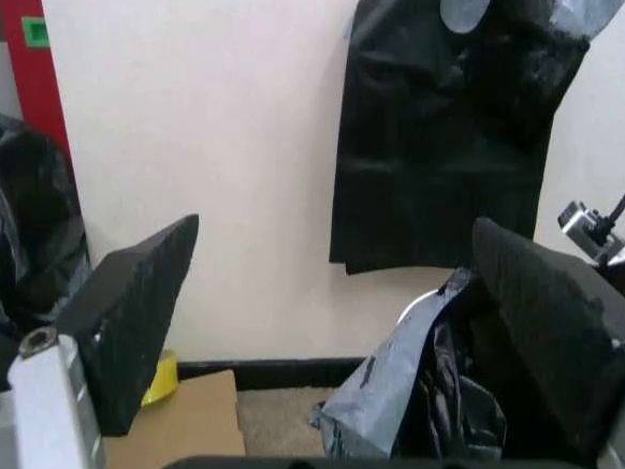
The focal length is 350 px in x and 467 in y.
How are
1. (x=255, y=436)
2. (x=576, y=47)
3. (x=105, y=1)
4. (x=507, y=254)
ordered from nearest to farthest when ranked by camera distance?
(x=507, y=254)
(x=576, y=47)
(x=105, y=1)
(x=255, y=436)

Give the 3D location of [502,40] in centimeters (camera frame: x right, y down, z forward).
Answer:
(24.7, -19.0, 45.3)

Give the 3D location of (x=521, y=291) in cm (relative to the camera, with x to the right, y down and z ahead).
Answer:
(5.9, 1.2, 9.9)

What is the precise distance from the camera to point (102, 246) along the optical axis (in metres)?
0.594

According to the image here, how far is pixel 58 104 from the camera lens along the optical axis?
65.2cm

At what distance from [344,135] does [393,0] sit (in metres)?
0.152

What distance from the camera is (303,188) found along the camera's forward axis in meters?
0.588

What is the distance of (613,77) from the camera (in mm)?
559

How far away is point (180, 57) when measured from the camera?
519 millimetres

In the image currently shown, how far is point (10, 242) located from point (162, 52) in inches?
11.69

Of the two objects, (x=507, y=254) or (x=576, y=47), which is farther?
(x=576, y=47)

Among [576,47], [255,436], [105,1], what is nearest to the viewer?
[576,47]

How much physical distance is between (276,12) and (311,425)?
53.2 cm

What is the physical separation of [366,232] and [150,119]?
14.47 inches

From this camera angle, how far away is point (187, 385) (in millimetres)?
623

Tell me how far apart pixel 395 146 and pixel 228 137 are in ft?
0.866

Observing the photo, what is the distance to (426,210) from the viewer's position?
0.559 m

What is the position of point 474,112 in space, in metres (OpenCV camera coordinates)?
(0.241, -0.137, 0.519)

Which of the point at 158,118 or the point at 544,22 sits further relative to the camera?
the point at 158,118

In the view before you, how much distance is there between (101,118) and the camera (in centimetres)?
53.6

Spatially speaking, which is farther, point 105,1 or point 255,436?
point 255,436

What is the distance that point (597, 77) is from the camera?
55.8cm

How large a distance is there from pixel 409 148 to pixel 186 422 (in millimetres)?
481
